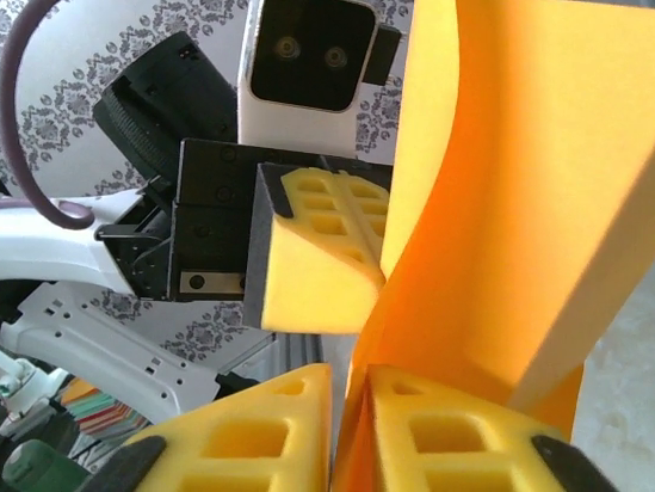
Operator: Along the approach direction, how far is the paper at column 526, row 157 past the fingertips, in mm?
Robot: Roughly 15 mm
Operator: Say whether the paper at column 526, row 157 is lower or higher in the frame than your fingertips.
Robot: Higher
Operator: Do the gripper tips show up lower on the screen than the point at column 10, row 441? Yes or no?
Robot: No
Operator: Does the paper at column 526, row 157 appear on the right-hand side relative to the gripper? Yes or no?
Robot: Yes
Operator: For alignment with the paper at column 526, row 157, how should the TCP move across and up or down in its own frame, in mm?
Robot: Right: 33 mm, up: 43 mm
